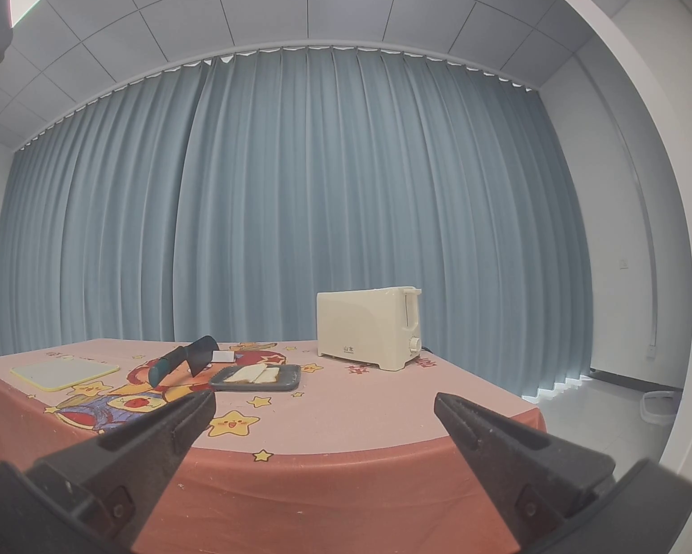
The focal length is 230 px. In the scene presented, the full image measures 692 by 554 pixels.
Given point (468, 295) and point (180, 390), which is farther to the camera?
point (468, 295)

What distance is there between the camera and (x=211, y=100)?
1.26m

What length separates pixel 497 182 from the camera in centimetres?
141.0

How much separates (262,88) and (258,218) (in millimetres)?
1029

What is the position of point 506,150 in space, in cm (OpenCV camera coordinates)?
(121.2, -93.7, 143.2)

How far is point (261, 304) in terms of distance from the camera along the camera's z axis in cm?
121.1

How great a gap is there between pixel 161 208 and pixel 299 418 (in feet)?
5.00

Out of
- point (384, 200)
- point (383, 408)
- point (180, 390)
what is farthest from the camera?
point (384, 200)

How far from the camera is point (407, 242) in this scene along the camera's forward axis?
1317mm

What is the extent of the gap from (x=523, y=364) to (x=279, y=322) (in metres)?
1.64

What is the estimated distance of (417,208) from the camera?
1.34 metres

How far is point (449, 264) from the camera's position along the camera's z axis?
1.32 metres

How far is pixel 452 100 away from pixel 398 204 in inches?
41.44

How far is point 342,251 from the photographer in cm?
127.9

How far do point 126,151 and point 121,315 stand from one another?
1.21 metres

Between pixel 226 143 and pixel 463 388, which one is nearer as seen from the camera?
pixel 463 388

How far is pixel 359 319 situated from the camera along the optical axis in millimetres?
467

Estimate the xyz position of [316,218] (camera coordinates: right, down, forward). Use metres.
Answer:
(-0.160, -0.326, 1.272)

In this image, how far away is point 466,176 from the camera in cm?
139.9

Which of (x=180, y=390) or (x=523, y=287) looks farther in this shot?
(x=523, y=287)

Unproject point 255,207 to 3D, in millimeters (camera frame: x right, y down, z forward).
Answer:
(-518, -407, 1256)

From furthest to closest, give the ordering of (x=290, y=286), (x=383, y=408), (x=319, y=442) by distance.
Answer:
(x=290, y=286) → (x=383, y=408) → (x=319, y=442)

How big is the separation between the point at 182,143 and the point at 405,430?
1.84 m
